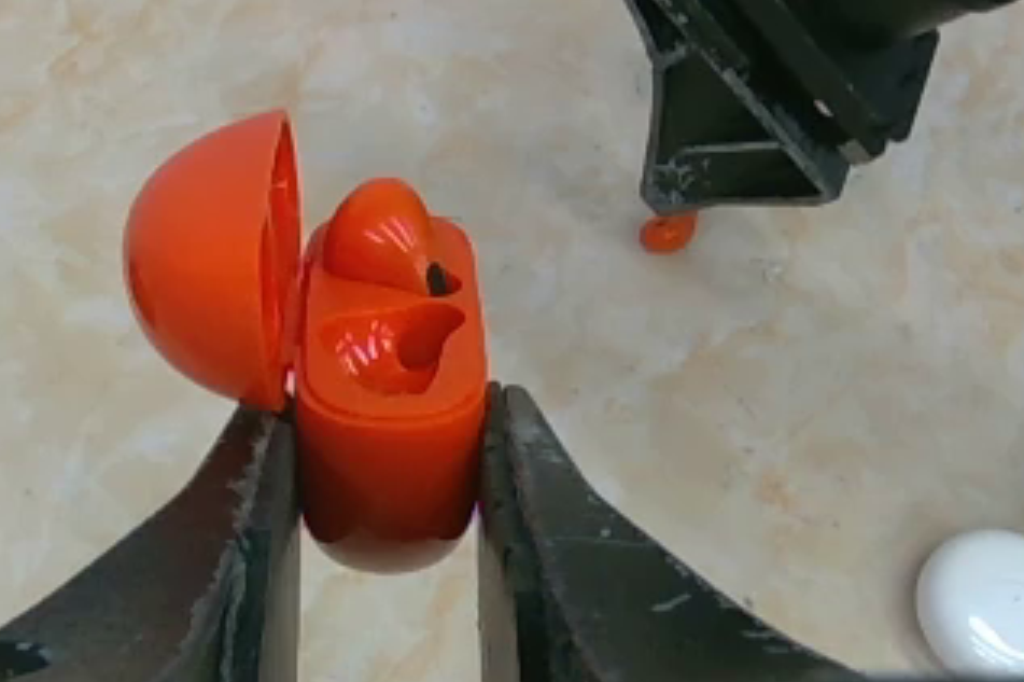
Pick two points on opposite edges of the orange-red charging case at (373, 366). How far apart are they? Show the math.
Real size ≈ 4.7 cm
Opposite edges: (189, 147), (476, 488)
Size in pixels = √((476 - 189)² + (488 - 147)²) = 446 px
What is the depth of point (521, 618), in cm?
10.1
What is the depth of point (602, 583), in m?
0.090
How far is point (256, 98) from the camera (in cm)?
51.6
